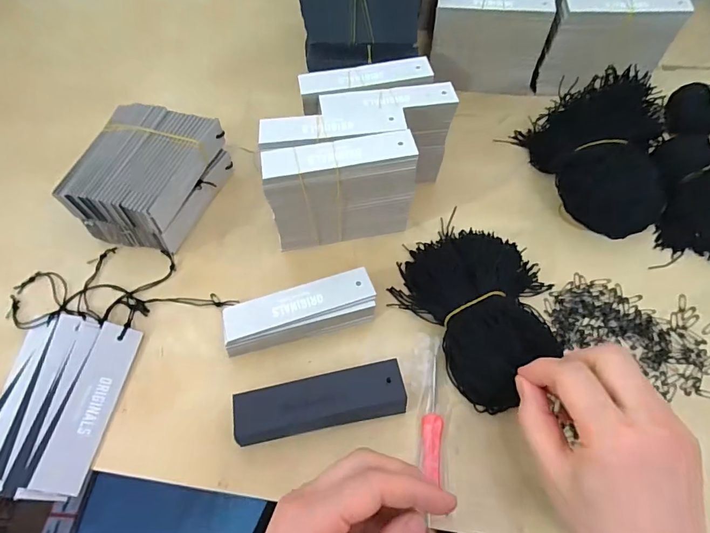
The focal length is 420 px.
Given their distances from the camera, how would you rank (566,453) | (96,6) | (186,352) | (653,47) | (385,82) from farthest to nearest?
(96,6) > (653,47) > (385,82) > (186,352) > (566,453)

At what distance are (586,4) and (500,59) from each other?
0.324 ft

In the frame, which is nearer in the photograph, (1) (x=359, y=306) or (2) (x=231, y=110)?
(1) (x=359, y=306)

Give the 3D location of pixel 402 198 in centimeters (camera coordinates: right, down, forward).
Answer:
(4.3, -6.1, 38.2)

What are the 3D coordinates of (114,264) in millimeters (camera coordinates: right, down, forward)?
(-242, -2, 426)

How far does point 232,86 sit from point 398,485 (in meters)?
0.56

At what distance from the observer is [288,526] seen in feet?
0.67

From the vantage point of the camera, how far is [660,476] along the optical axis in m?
0.21

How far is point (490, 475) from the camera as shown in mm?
307

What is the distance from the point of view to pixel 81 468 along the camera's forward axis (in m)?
0.31

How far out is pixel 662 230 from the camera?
417 mm

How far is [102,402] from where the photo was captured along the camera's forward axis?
0.34 meters

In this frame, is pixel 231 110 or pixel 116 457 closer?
pixel 116 457

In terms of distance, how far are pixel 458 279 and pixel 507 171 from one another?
18.9cm

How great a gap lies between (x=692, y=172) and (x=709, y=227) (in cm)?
5.5

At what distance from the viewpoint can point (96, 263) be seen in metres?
0.42

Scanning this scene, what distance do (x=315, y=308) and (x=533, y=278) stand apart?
8.05 inches

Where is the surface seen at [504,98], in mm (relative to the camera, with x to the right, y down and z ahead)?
(189, -212, 536)

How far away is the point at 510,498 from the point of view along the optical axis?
29.7 centimetres

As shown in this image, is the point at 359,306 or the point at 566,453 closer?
the point at 566,453

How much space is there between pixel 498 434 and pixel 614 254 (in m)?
0.22

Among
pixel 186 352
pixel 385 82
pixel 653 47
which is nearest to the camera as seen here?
pixel 186 352

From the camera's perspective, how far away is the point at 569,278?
39.5 cm
